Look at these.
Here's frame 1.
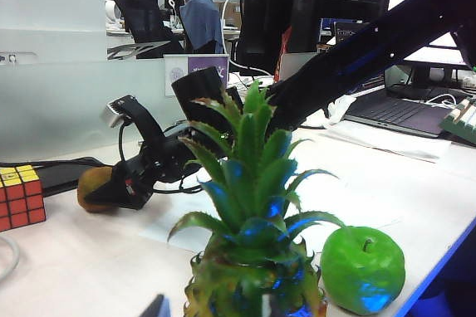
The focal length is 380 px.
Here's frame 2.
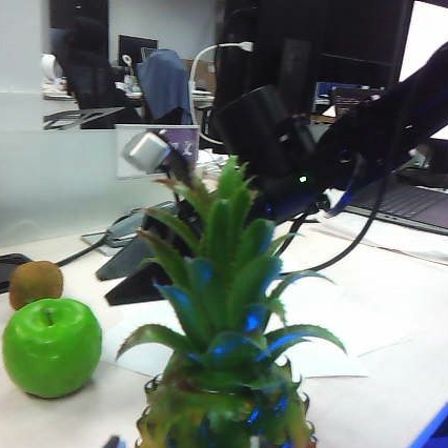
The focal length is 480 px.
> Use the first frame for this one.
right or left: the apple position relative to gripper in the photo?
Right.
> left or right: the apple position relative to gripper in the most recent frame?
Left.
